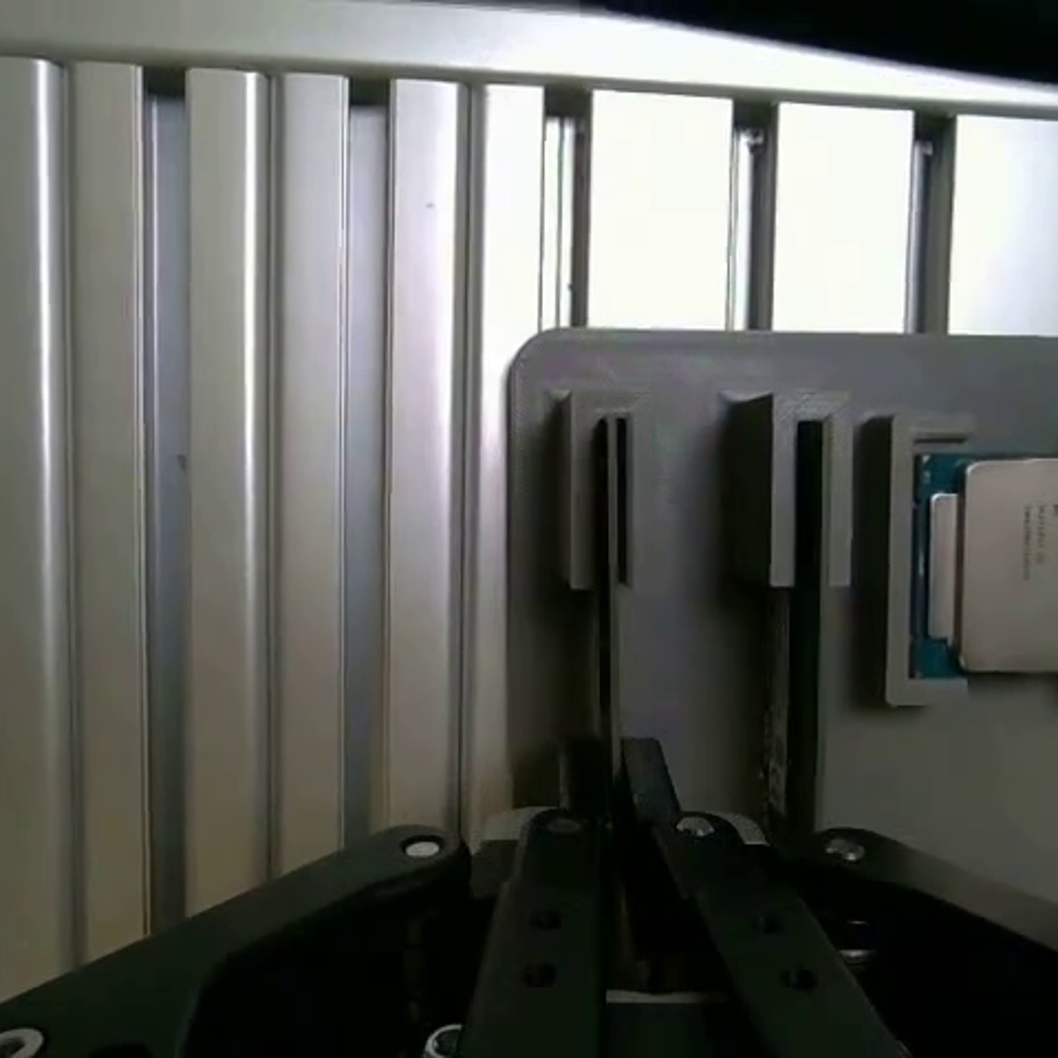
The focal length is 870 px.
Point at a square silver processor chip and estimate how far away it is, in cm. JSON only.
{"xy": [1041, 563], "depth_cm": 16.9}
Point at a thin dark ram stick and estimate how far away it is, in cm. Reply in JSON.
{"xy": [611, 574], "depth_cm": 15.2}
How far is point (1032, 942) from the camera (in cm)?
8.5
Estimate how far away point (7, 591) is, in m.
0.176
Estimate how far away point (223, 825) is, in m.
0.182
